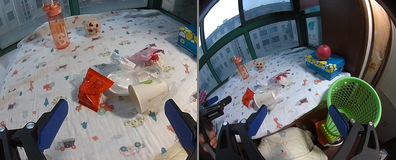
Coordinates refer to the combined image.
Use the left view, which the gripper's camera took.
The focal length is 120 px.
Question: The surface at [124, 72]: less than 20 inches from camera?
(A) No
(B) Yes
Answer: (B)

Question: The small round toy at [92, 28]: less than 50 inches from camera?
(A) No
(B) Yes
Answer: (B)

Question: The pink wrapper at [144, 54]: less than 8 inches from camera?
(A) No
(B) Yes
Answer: (A)

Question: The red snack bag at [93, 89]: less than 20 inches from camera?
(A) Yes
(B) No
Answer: (A)

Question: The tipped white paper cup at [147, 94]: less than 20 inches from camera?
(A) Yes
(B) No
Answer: (A)

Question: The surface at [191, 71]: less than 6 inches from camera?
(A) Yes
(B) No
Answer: (B)

